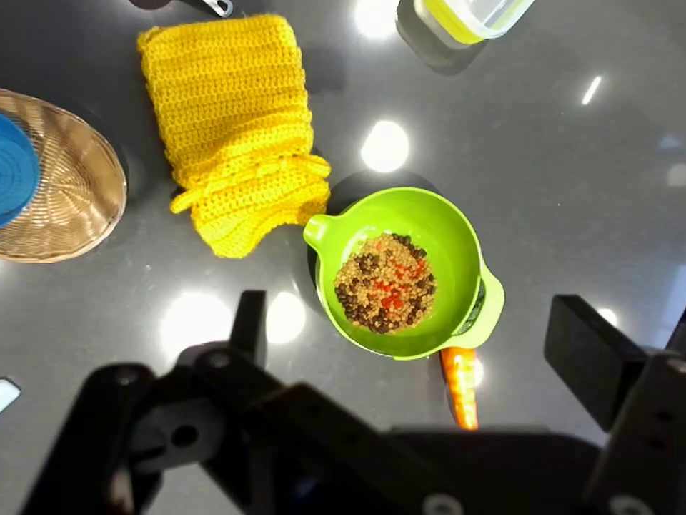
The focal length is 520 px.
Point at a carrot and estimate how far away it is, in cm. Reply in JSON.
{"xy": [461, 389], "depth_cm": 66.0}
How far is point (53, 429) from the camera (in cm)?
58.3
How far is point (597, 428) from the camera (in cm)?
77.1
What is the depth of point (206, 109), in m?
0.586
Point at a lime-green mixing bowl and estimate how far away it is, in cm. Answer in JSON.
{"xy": [455, 251], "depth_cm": 63.8}
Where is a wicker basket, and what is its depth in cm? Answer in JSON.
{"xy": [73, 204], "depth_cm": 56.5}
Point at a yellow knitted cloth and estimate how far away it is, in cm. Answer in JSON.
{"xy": [234, 115], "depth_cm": 59.2}
